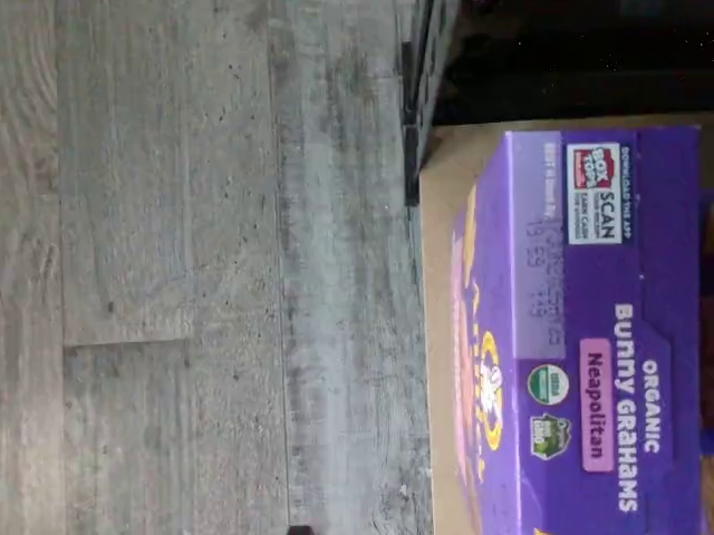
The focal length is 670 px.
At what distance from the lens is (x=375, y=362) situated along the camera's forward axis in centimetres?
43.6

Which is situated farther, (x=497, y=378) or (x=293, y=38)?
(x=293, y=38)

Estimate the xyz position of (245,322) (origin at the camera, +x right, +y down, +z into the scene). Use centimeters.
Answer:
(-7.9, 2.8, 43.8)

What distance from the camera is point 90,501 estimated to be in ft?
1.414

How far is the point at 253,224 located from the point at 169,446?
15.2 centimetres

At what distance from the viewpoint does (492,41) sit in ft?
0.957

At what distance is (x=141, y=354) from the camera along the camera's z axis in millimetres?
437

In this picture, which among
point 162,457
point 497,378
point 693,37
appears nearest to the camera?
point 497,378

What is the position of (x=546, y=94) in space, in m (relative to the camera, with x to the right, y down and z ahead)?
(0.084, -0.087, 0.318)

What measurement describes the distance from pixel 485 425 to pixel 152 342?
0.291m

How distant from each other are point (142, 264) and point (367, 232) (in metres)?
0.149

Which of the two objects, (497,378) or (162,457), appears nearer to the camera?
(497,378)

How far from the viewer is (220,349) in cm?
43.7

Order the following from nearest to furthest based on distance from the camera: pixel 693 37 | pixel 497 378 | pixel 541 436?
pixel 541 436, pixel 497 378, pixel 693 37

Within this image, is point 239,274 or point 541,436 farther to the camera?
point 239,274

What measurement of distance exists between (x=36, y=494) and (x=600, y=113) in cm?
40.9

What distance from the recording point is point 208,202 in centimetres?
44.3

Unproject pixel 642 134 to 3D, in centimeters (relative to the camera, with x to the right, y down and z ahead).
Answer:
(6.7, -3.5, 16.5)

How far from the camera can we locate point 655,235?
0.535 feet

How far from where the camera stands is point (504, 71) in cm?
30.8

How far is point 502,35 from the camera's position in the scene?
284 millimetres

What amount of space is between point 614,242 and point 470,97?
0.177 metres

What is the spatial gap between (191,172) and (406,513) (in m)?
0.261
